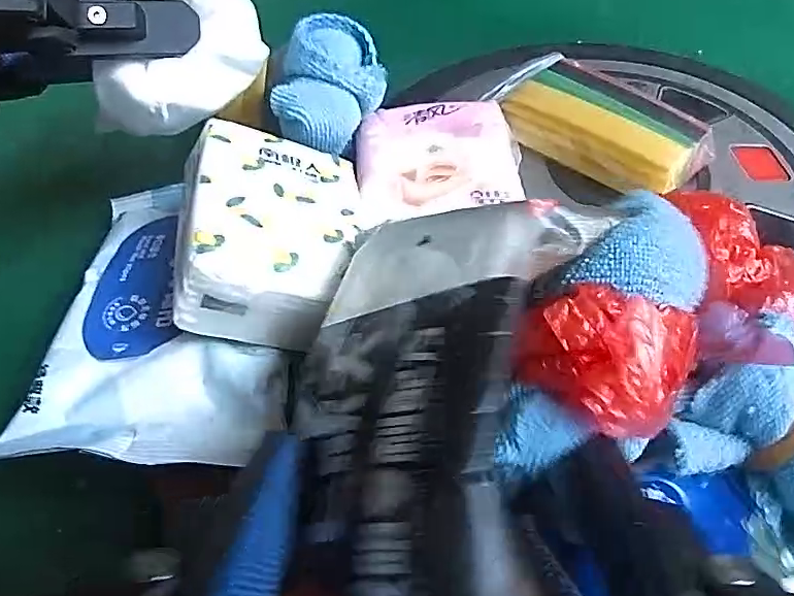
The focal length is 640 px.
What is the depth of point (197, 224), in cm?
15.0
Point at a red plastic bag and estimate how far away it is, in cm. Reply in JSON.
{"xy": [613, 354], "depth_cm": 10.5}
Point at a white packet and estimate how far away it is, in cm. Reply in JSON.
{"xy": [126, 387], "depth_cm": 14.6}
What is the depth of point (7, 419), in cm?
17.4
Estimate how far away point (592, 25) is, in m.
0.327
